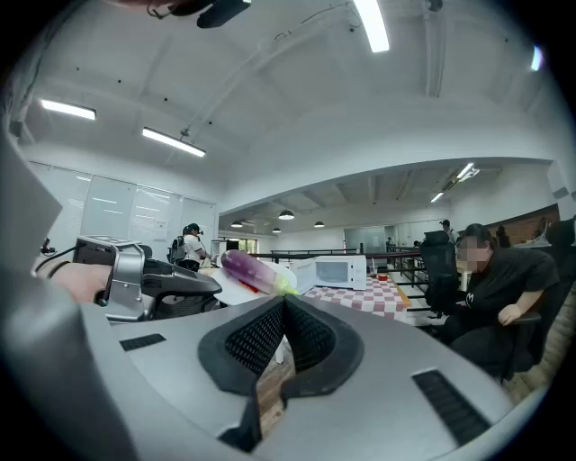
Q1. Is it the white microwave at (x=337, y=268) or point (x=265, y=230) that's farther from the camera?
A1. point (x=265, y=230)

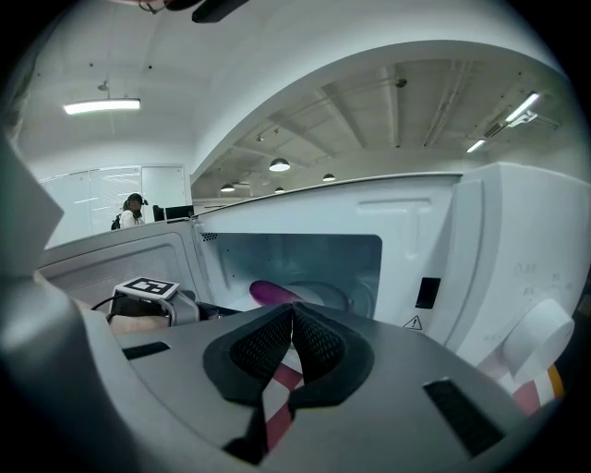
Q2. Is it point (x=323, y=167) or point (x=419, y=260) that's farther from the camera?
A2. point (x=323, y=167)

